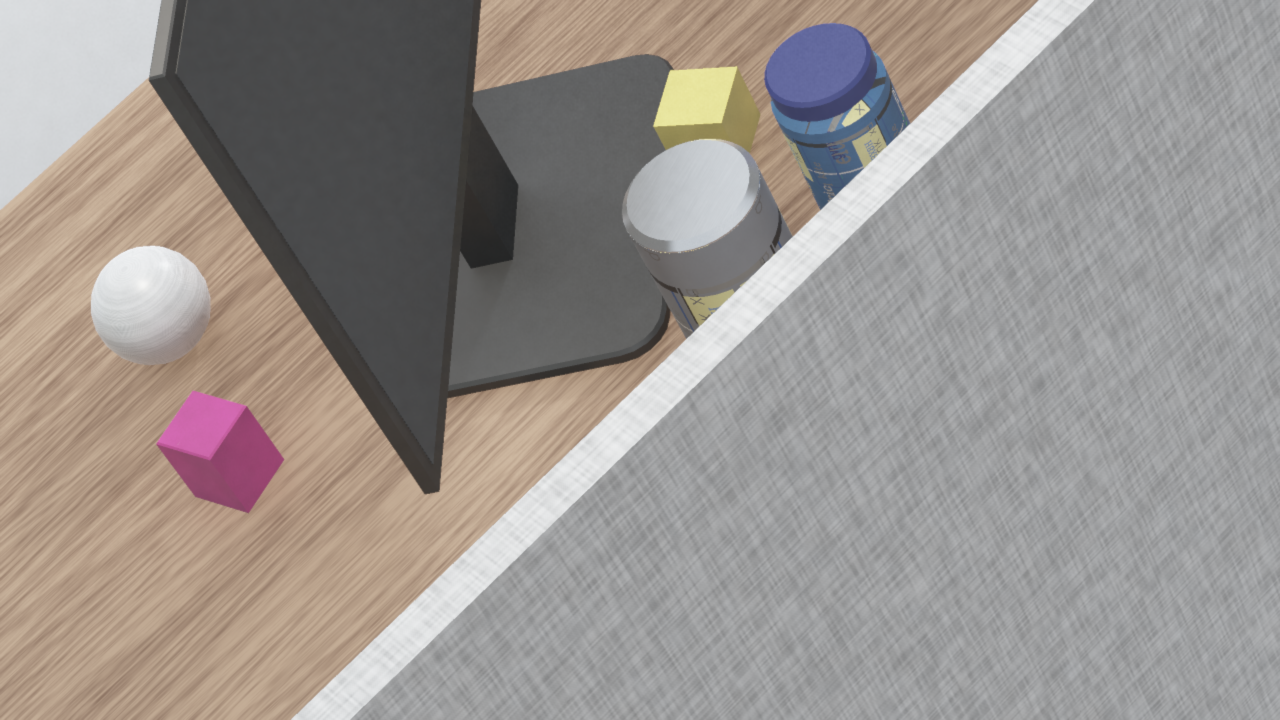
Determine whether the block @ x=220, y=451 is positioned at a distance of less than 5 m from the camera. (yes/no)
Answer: yes
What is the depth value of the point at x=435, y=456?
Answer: Roughly 1.84 m.
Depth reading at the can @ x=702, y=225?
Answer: Estimated at 1.87 m.
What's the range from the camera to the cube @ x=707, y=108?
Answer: Roughly 2.02 m.
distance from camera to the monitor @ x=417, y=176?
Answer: About 1.89 m from the camera.
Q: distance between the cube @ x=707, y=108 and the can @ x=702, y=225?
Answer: That's roughly 0.17 m.
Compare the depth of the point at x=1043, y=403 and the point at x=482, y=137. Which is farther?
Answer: That's the point at x=482, y=137.
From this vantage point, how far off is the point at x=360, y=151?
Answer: Around 1.82 m.
